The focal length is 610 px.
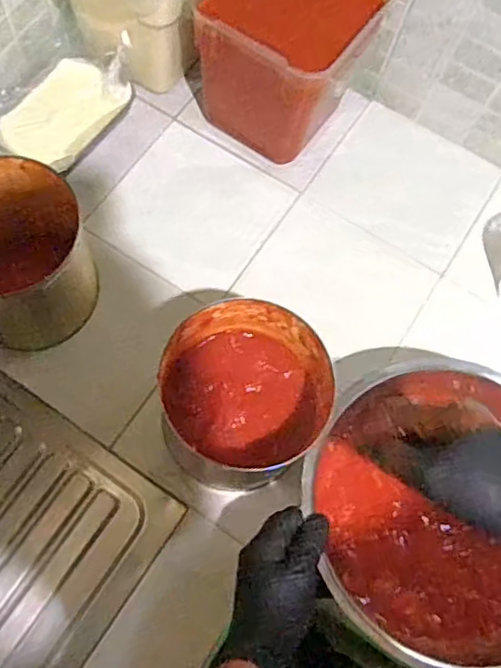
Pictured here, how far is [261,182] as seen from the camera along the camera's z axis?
0.778m

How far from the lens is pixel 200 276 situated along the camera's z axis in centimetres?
73.8

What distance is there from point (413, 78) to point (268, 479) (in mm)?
530

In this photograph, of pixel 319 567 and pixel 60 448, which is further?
pixel 60 448

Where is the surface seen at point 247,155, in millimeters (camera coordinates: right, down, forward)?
(-5, -231, 794)

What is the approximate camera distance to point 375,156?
792 millimetres

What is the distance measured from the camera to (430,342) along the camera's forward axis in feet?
2.533

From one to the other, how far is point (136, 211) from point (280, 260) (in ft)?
0.617

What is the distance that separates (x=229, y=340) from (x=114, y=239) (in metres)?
0.218

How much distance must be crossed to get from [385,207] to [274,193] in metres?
0.140

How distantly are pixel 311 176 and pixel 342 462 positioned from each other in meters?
0.368

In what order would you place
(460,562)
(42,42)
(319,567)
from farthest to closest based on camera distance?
(42,42)
(460,562)
(319,567)

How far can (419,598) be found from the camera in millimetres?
594

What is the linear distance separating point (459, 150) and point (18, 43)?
576 millimetres

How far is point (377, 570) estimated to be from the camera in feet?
1.954

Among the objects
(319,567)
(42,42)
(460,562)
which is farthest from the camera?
(42,42)

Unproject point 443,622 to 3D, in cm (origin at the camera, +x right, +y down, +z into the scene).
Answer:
(17.9, 26.9, 58.9)

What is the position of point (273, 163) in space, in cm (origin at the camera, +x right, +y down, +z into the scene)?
(2.9, -22.2, 80.1)

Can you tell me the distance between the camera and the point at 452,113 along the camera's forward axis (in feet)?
2.643

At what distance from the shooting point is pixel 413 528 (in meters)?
0.608

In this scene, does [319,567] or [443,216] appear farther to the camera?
[443,216]

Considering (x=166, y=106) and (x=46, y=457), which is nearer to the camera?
(x=46, y=457)

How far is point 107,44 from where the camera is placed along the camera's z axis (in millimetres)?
744
